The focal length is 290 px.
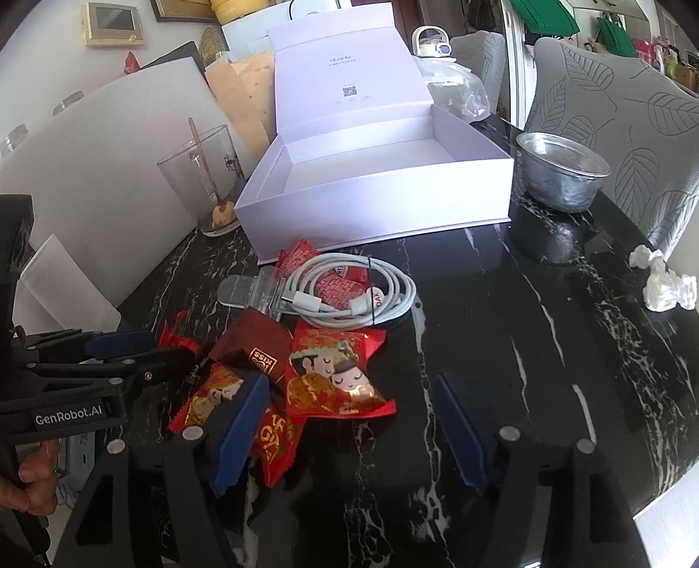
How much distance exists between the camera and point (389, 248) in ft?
0.729

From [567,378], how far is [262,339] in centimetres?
18.0

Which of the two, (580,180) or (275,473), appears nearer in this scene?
(275,473)

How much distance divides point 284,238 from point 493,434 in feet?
0.661

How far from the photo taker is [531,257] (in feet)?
0.607

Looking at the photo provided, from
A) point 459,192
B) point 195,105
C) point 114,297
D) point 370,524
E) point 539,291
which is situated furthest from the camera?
point 195,105

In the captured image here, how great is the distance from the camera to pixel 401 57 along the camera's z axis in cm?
34.5

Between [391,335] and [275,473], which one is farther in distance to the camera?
[391,335]

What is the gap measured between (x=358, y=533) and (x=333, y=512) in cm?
1.6

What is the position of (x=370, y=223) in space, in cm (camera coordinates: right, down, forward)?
(1.6, -4.7, 21.9)

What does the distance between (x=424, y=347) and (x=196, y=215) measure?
0.271 metres

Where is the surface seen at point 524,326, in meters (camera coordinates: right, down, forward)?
(0.107, 0.024, 0.150)

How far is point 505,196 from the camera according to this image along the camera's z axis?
0.201 meters

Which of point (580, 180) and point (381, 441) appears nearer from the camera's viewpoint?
point (381, 441)

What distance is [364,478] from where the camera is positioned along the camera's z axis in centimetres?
11.4

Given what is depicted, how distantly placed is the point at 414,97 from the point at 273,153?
21.1cm

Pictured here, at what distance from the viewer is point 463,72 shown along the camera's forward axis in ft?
1.127

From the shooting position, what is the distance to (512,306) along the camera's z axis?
0.161 metres

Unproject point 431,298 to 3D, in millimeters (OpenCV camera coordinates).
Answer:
(53, 9, 180)

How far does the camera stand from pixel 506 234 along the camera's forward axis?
0.207m

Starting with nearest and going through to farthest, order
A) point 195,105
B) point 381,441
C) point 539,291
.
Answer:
point 381,441
point 539,291
point 195,105

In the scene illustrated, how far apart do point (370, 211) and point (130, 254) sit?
0.928 feet

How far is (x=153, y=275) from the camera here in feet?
0.948
